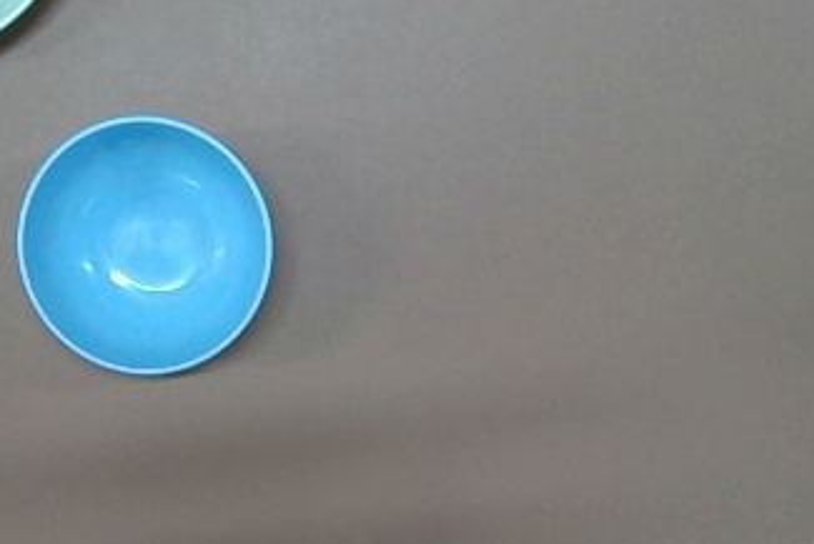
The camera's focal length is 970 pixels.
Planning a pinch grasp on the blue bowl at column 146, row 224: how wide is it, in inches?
Approx. 5.3in.
